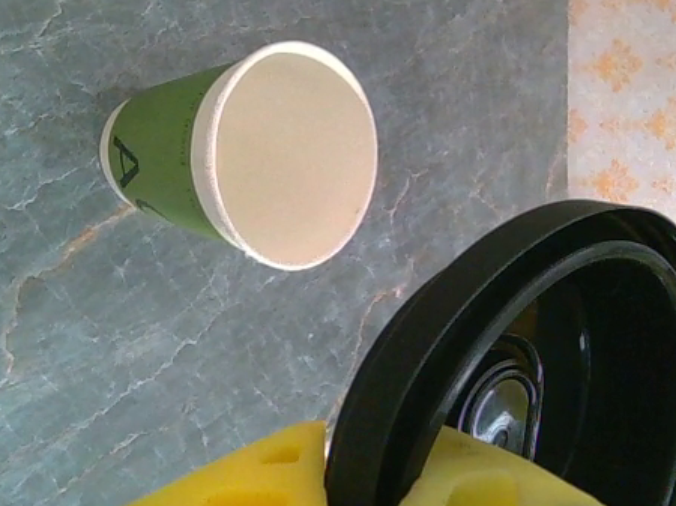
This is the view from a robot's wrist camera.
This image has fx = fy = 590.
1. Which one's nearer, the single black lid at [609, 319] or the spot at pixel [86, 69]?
Closer: the single black lid at [609, 319]
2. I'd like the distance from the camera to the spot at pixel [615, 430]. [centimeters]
Maybe 13.8 cm.
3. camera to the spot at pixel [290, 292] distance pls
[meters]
0.385 m from the camera.
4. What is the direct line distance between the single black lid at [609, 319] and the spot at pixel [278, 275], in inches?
approx 10.5 in
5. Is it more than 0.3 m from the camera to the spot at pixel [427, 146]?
Yes.
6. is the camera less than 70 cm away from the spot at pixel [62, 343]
Yes.
